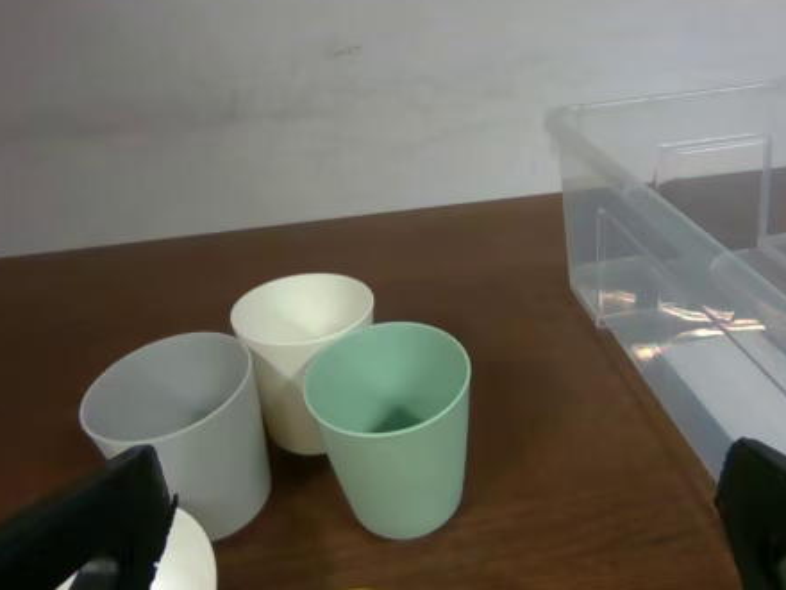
(1) Answer right or left: where is the white cup at column 172, row 399 relative to the green cup at column 390, row 374 in the photo?
Solution: left
(2) Check this for me: is the green cup at column 390, row 374 narrower than 0.1 meters? True or false?
Solution: true
